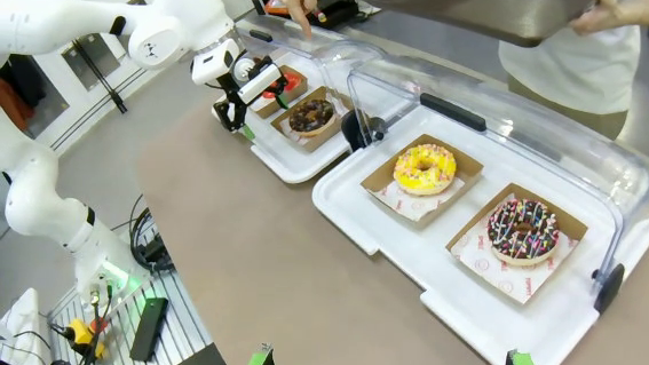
Question: If a marble started at the white display tray near (x=545, y=328) and rolled straight toward the left edge of the photo, would it cross the photo's centre line?
Answer: yes

Question: Counting pixel rows from the top of the image, which of the sprinkled donut near (x=522, y=225) or the yellow donut near (x=426, y=168) has the higher row index?
Answer: the sprinkled donut

